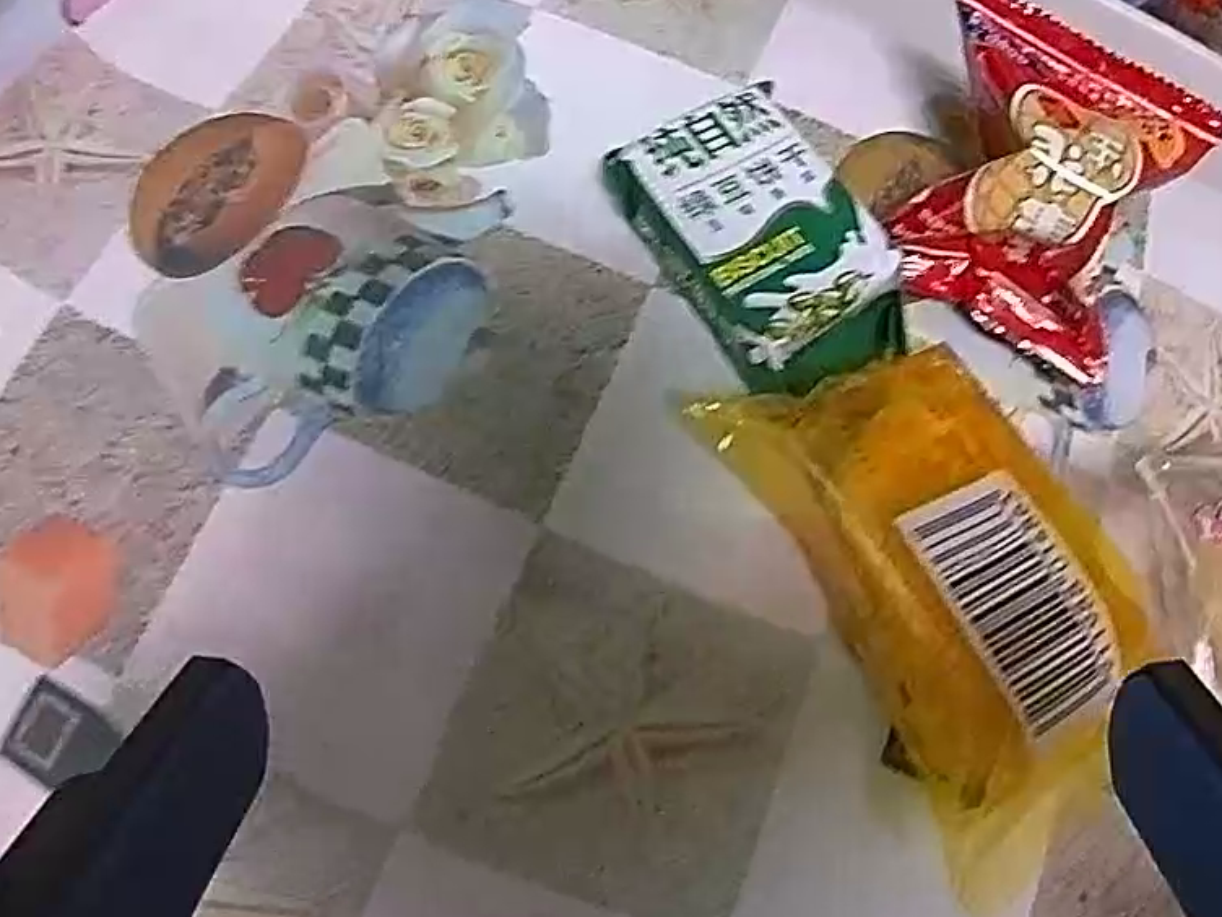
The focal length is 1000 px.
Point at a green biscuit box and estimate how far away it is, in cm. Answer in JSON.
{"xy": [745, 215], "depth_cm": 21.9}
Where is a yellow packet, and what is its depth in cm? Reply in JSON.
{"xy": [988, 612], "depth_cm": 15.9}
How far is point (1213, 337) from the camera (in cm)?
25.9
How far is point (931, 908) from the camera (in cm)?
17.4
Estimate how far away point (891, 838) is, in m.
0.181
